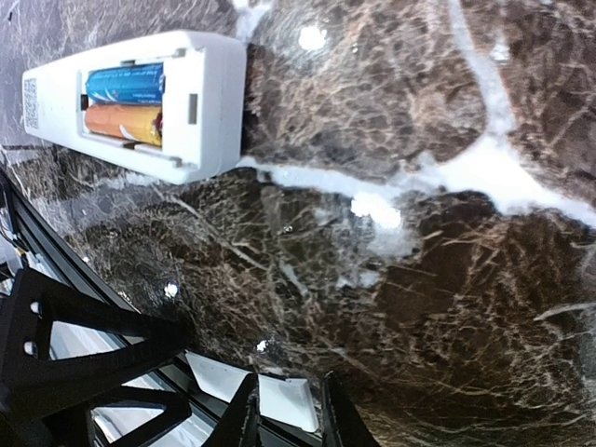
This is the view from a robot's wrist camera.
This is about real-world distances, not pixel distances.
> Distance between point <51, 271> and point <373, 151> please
12.2 in
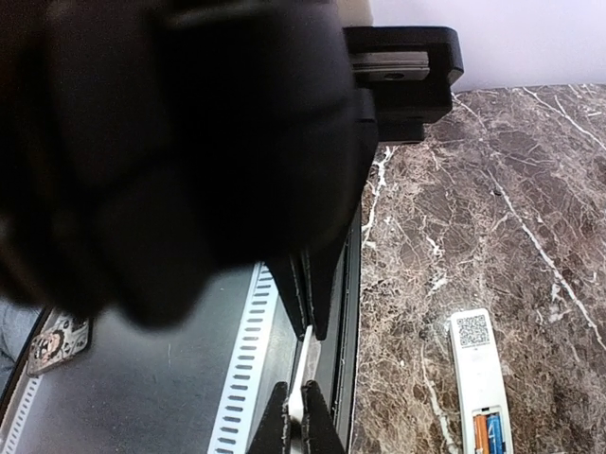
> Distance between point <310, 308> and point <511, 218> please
12.8 in
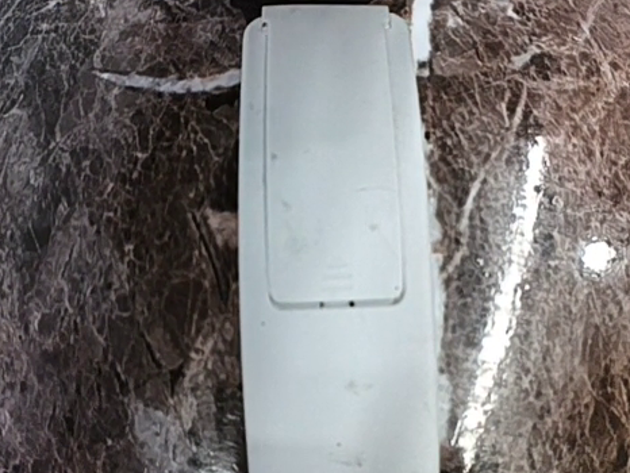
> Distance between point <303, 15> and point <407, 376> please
2.9 in
